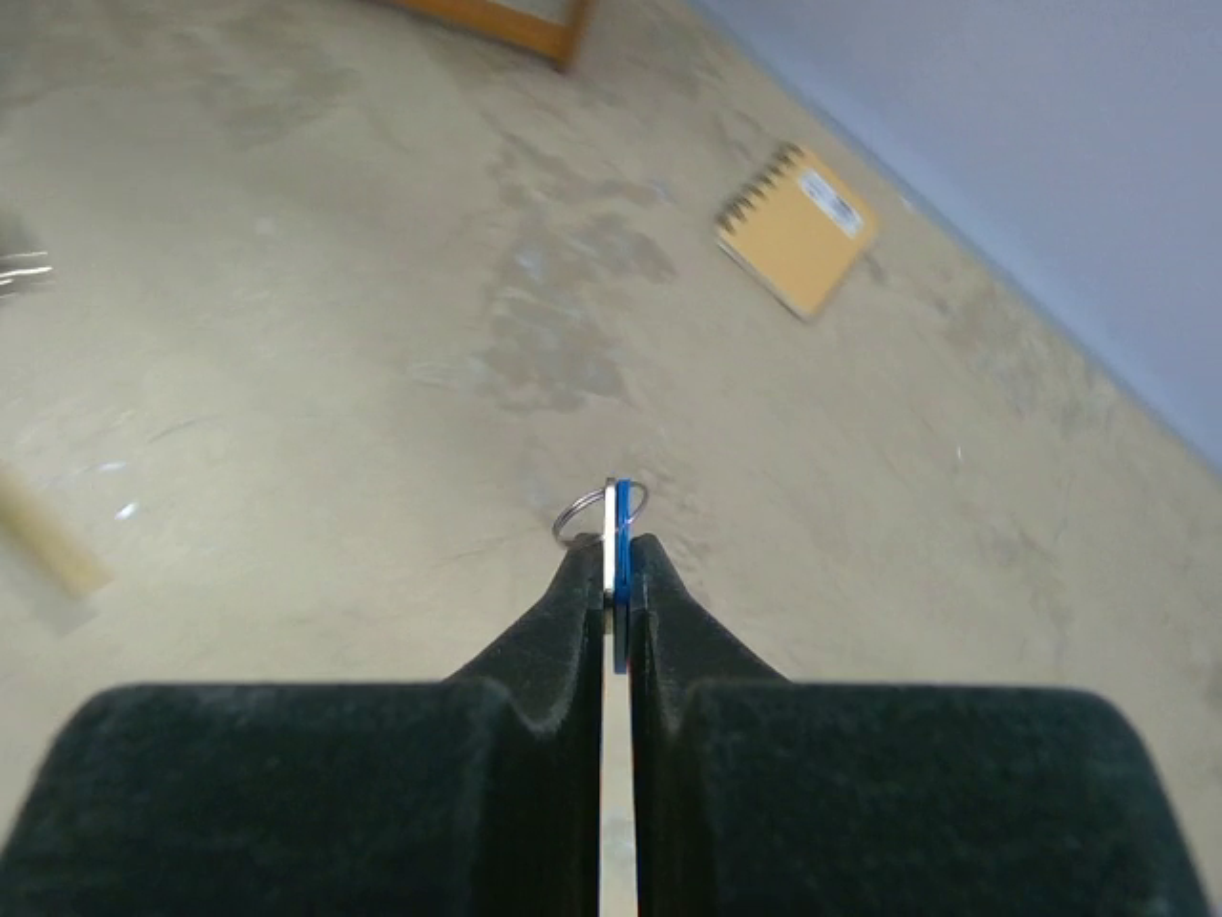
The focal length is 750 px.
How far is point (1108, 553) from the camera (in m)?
0.505
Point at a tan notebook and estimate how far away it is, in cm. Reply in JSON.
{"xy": [795, 228], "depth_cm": 48.0}
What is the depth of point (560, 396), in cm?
41.0
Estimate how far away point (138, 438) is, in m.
0.340
